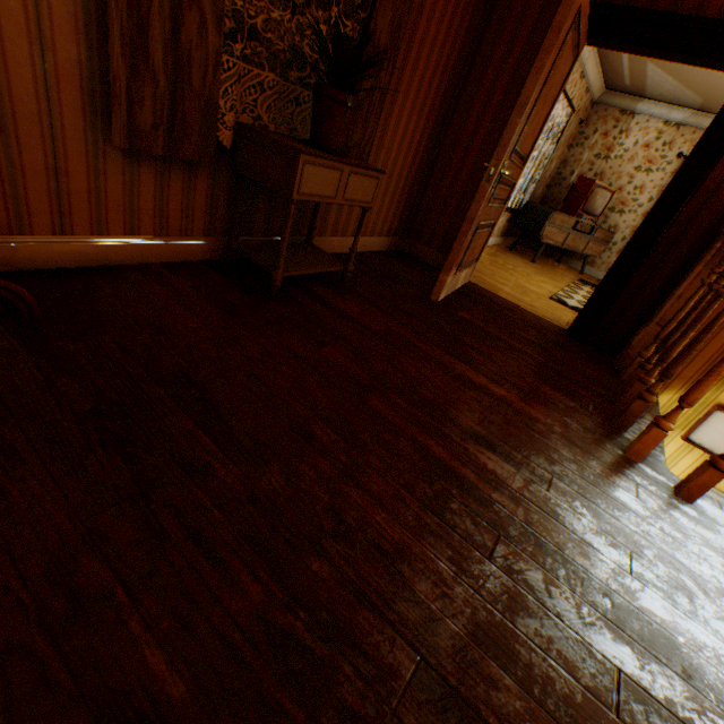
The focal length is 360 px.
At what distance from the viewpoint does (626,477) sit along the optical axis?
189 cm

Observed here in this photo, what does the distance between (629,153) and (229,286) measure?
8848 mm

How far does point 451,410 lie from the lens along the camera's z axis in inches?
75.2

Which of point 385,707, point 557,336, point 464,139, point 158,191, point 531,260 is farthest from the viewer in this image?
point 531,260

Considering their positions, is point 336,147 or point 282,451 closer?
point 282,451

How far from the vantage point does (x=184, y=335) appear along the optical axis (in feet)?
5.66

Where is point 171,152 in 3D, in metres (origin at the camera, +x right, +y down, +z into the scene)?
(-1.00, -1.10, 1.89)

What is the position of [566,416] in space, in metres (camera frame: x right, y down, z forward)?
(1.27, 0.34, 2.24)

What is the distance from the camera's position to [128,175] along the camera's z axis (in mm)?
1883

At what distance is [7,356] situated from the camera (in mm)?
1299

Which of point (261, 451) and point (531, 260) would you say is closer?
point (261, 451)

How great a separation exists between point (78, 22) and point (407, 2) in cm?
211

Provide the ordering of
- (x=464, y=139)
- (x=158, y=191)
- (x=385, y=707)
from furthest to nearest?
1. (x=464, y=139)
2. (x=158, y=191)
3. (x=385, y=707)

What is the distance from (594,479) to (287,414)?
153 cm

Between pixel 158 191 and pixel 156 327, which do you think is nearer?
pixel 156 327

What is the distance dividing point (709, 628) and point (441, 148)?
4.25 m

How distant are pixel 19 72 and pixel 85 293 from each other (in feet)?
2.85

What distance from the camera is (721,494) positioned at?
3.32 meters

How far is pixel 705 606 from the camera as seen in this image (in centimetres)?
135

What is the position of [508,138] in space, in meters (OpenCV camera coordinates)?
(1.07, -1.63, 2.63)

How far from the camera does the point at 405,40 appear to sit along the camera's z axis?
2.80 meters

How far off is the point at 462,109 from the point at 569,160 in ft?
18.8

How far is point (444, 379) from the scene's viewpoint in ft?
7.07
